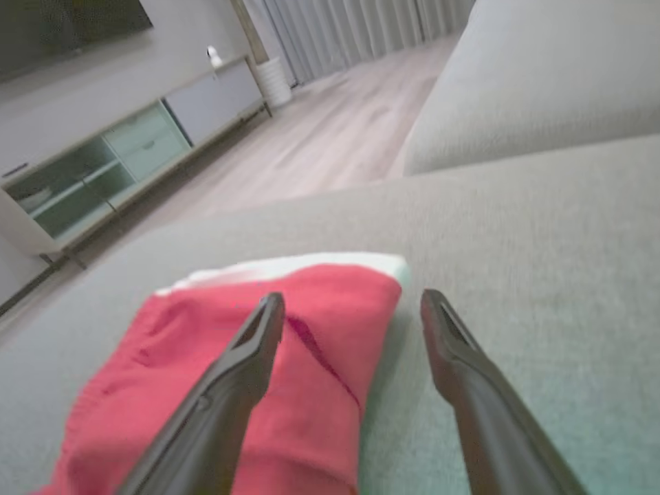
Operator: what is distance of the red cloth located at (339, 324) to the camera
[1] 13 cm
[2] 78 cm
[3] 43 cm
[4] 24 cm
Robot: [1]
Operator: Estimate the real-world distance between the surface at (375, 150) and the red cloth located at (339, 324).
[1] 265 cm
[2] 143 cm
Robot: [2]
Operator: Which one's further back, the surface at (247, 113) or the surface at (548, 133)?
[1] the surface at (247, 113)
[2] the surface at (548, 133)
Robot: [1]
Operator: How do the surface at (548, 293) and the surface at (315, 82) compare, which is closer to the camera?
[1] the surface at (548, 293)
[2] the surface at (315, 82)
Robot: [1]
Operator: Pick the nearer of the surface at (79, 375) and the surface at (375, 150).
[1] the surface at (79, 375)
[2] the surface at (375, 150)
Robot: [1]
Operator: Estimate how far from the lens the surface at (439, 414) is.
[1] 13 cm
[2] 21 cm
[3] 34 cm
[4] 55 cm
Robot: [1]
